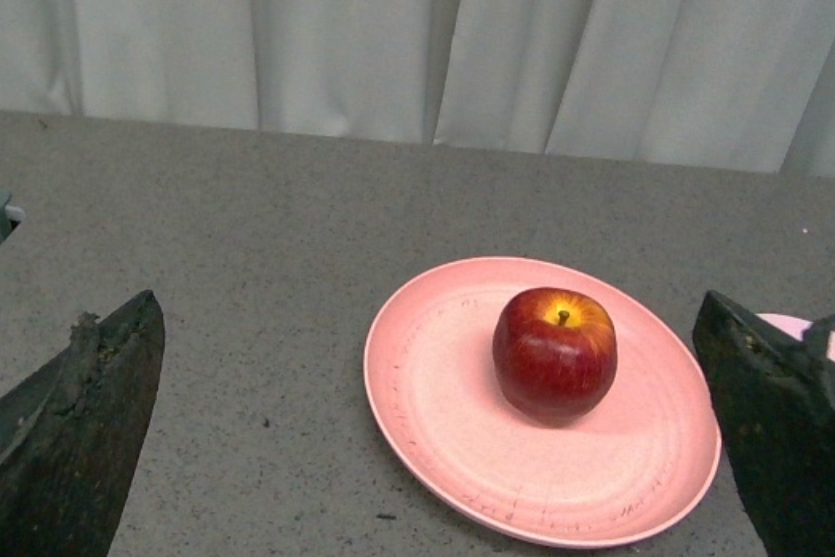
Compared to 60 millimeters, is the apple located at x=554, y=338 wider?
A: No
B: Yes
B
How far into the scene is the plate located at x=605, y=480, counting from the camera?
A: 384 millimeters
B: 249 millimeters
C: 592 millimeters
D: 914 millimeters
A
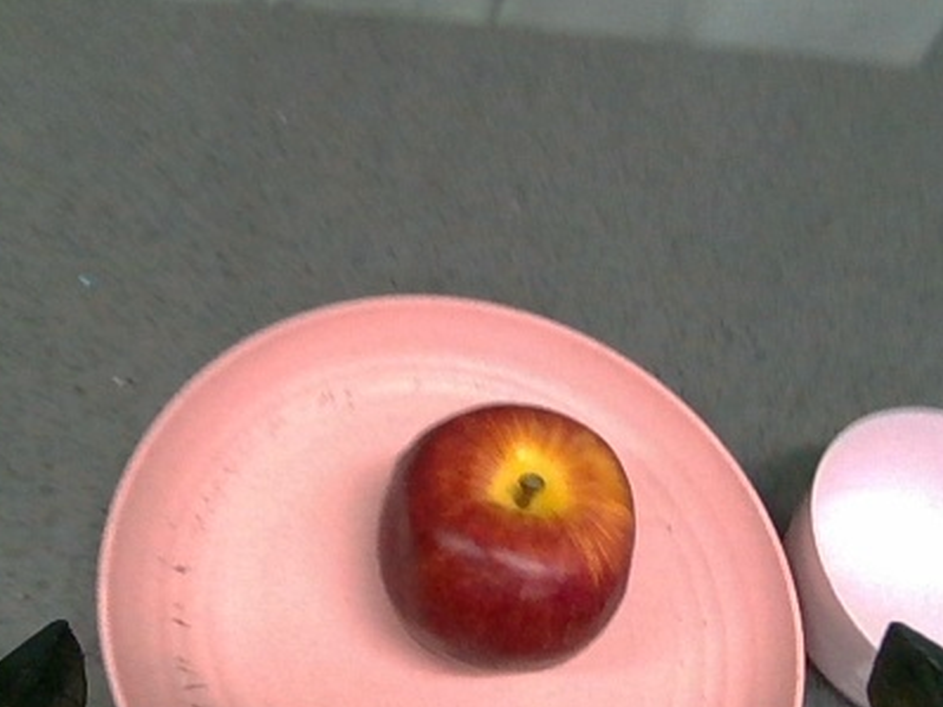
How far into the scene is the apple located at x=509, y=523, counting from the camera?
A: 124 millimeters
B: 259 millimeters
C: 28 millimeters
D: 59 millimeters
B
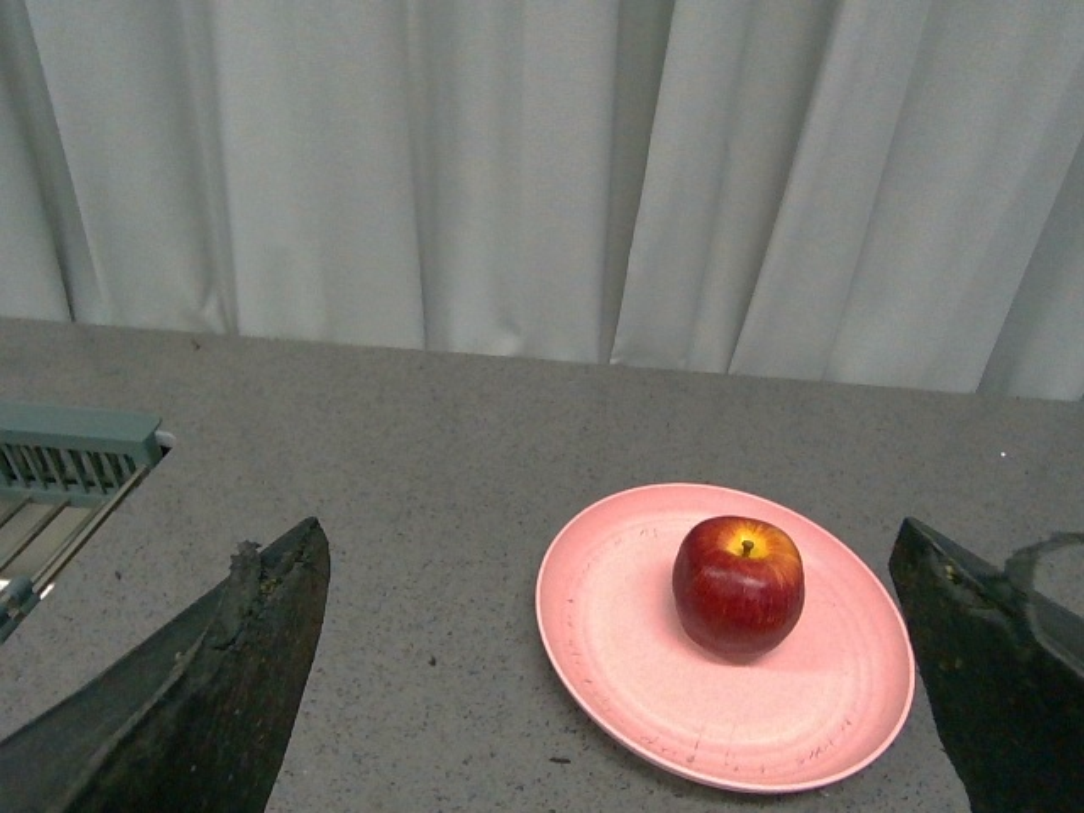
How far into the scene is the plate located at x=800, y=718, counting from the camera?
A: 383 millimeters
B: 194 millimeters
A
